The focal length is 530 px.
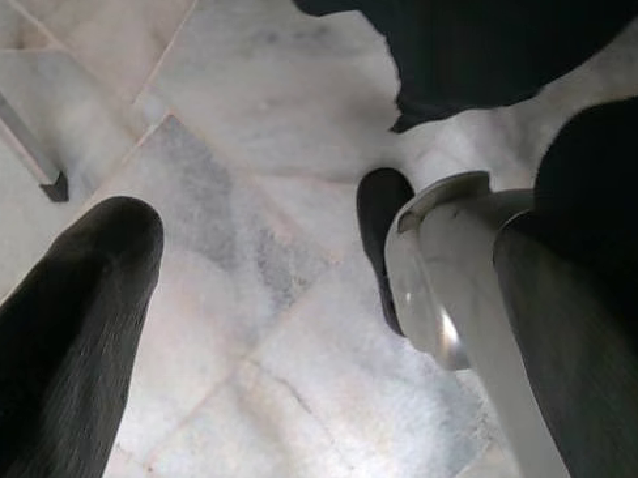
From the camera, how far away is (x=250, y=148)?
0.593 m

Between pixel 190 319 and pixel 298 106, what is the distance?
0.910 ft

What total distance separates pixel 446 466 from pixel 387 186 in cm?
33.1

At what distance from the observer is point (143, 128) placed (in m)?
0.592

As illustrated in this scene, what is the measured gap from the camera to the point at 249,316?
0.610 m

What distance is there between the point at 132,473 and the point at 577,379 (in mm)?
667

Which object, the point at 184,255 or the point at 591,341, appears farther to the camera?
the point at 184,255

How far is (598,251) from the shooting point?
80 millimetres

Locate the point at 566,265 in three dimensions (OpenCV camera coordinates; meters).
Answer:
(0.037, 0.004, 0.079)

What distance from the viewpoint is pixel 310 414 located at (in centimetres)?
61.9

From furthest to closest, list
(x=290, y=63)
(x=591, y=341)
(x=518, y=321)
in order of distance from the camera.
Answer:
1. (x=290, y=63)
2. (x=518, y=321)
3. (x=591, y=341)

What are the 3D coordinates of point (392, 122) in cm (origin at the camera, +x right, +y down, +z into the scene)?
(8.2, -13.1, 58.8)

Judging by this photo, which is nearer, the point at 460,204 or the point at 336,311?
the point at 460,204

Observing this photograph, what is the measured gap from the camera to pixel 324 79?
1.915 ft

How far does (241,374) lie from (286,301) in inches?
4.05

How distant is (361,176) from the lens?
1.950ft

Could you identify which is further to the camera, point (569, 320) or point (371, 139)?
point (371, 139)

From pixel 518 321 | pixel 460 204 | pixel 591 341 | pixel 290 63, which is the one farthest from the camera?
pixel 290 63

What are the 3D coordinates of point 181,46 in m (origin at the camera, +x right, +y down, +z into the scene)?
(-0.159, -0.221, 0.582)

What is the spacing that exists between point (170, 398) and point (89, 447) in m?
0.594

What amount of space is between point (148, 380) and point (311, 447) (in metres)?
0.208

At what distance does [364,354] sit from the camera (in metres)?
0.611

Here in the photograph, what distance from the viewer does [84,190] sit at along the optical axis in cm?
59.8
